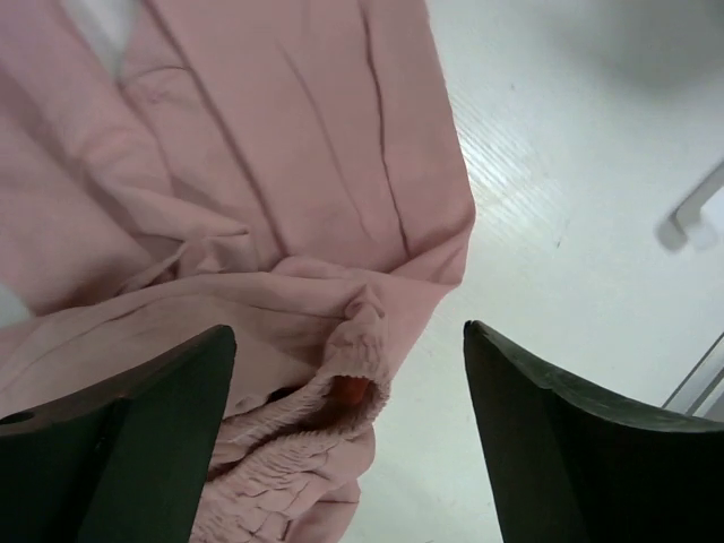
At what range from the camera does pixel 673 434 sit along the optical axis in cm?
4.9

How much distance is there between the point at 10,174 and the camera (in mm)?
250

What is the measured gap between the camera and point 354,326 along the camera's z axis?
25.2cm

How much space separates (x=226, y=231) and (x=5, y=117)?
13.0 centimetres

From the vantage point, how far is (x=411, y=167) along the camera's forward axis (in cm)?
31.7

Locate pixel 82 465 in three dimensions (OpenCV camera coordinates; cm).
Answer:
(-4.5, 3.0, 7.0)

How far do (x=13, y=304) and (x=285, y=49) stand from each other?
250mm

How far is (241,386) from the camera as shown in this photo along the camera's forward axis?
230 mm

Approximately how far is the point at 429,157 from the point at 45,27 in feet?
0.780

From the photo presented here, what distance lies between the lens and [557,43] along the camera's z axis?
1.049 ft

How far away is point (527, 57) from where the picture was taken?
31.9cm

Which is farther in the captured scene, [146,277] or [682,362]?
[682,362]

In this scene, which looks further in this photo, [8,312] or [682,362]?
[682,362]

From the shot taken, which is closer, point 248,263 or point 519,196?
point 248,263

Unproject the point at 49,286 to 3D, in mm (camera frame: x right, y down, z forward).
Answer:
(-185, 7, 260)

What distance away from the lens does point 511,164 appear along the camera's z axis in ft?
1.089

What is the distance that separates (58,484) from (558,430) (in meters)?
0.080
